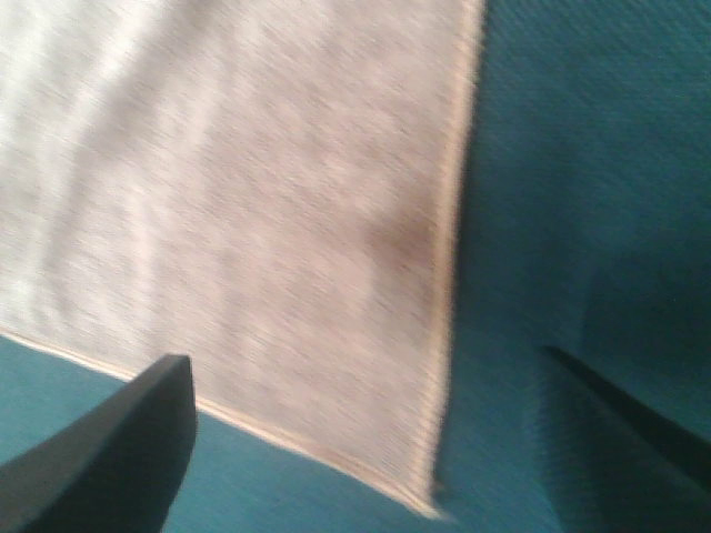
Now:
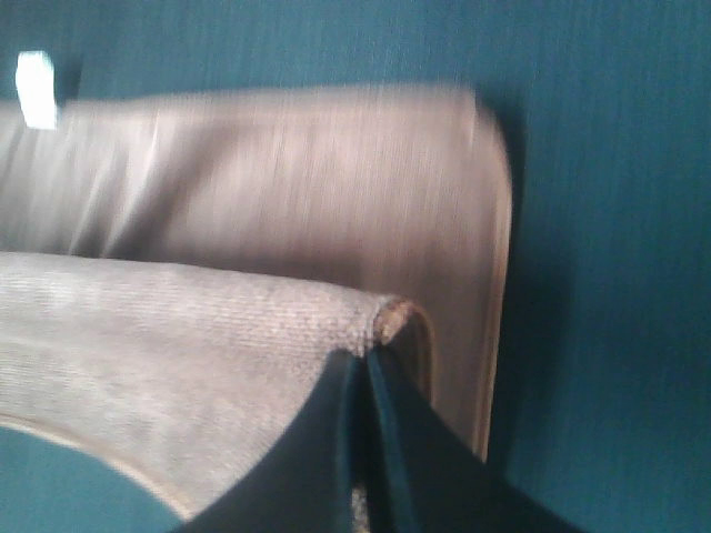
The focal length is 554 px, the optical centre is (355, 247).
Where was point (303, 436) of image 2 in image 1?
on the gripper
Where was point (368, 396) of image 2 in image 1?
on the gripper
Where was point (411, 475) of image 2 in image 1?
on the gripper
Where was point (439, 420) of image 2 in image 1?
on the gripper
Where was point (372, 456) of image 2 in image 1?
on the gripper
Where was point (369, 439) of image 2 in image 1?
on the gripper
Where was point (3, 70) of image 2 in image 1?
out of view
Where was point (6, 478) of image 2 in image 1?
out of view
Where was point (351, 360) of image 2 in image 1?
on the gripper
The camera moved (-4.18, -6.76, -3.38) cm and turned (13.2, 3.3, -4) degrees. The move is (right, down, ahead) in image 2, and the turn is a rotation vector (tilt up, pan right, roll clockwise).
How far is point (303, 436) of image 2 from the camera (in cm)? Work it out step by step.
Match in image 1: it moves with the camera, so can't triangulate
Depth ≈ 8.3 cm
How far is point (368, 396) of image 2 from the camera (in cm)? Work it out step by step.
Match in image 1: it moves with the camera, so can't triangulate
Depth ≈ 10.3 cm
